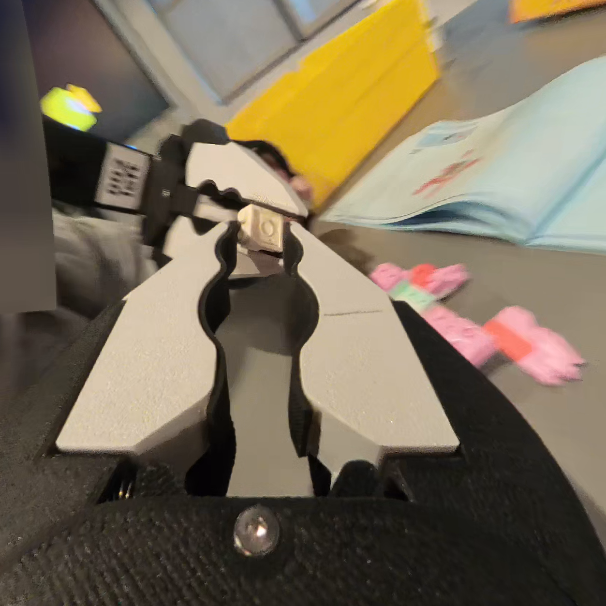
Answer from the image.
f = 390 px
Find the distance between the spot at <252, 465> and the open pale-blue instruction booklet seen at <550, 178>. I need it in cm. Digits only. 20.7
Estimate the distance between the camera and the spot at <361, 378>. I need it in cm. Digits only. 7.9
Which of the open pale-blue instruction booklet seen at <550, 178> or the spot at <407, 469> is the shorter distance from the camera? spot at <407, 469>
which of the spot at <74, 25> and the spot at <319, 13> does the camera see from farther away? spot at <319, 13>
